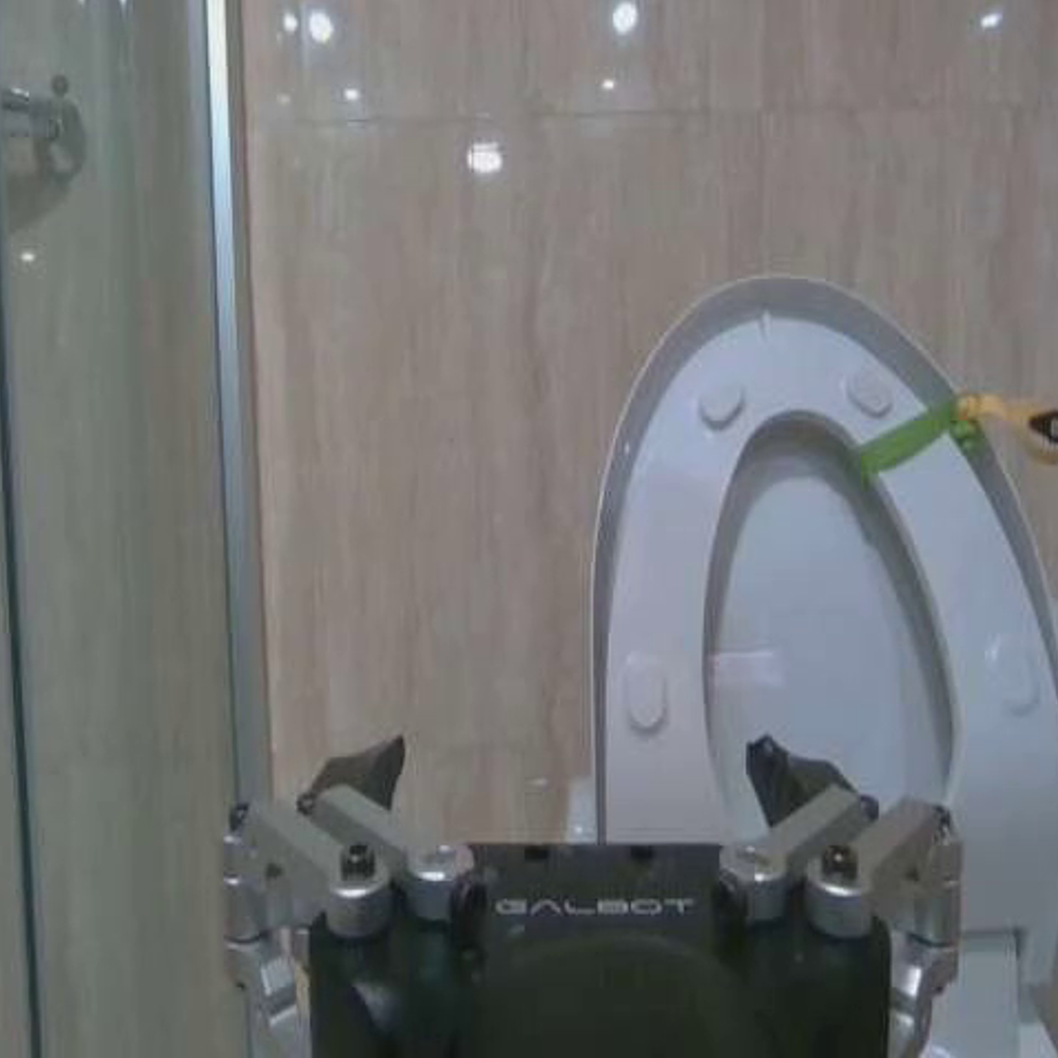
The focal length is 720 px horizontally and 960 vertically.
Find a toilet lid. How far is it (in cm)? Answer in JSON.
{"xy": [795, 598], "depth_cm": 66.3}
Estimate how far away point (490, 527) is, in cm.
94.4
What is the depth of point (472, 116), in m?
0.942
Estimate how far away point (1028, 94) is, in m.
0.925
